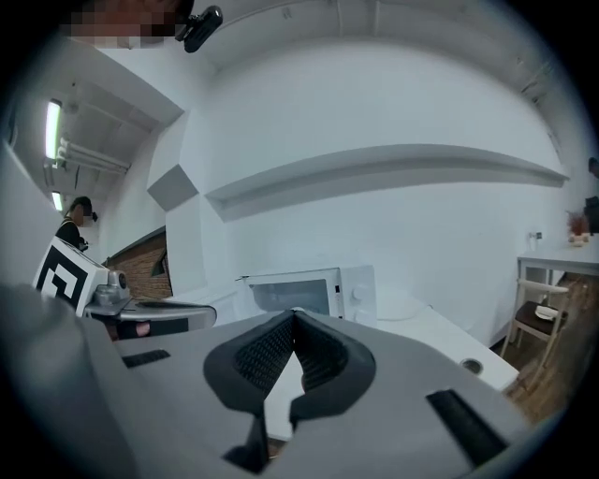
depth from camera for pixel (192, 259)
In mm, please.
approximately 689 mm
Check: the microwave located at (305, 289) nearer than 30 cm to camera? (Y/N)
N
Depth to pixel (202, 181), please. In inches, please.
approximately 28.2 in
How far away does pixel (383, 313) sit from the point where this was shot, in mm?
approximately 521 mm
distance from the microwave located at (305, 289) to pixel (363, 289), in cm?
approximately 36.1 cm
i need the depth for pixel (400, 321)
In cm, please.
approximately 42.7 cm
